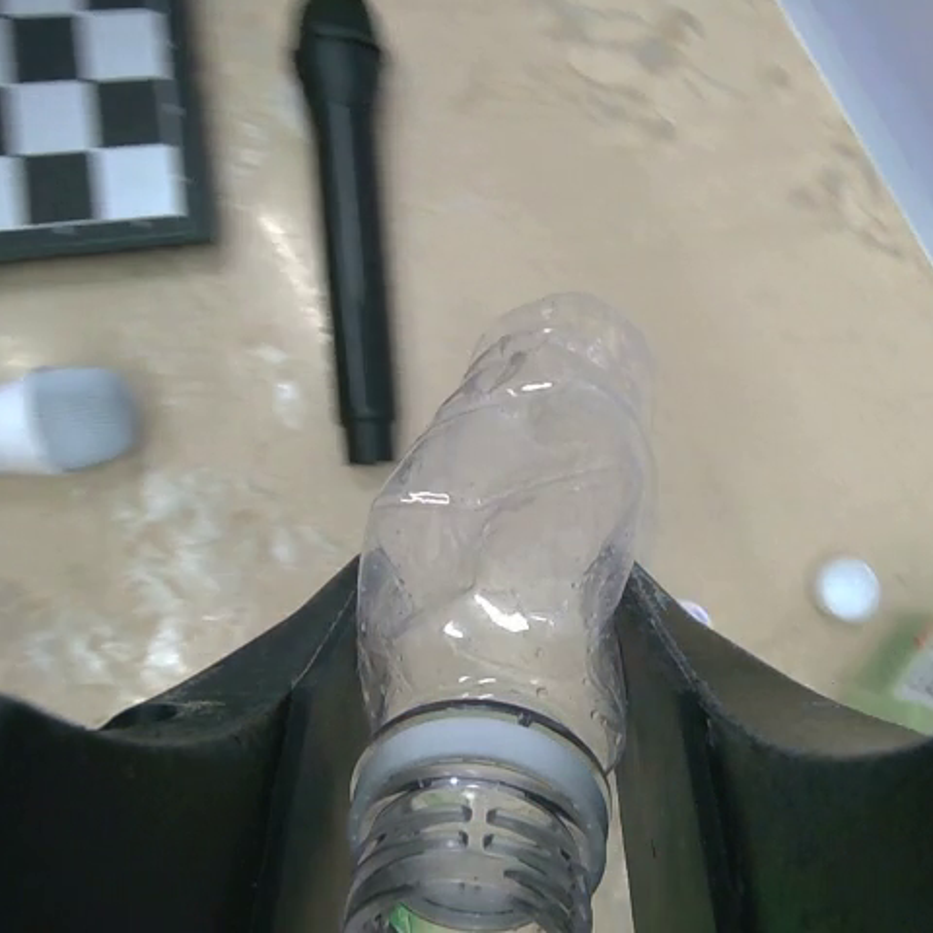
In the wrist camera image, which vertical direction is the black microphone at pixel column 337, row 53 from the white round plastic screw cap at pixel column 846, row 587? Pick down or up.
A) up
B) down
A
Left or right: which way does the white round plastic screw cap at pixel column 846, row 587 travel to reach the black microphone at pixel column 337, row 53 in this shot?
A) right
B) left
B
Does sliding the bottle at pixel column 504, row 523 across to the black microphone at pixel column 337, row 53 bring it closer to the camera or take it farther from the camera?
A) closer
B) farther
B
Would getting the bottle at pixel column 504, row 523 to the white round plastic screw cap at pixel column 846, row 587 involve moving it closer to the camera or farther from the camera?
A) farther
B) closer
A
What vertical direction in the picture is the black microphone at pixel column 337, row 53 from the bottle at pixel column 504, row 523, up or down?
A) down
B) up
B
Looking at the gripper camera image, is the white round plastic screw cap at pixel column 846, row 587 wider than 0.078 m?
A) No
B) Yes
A
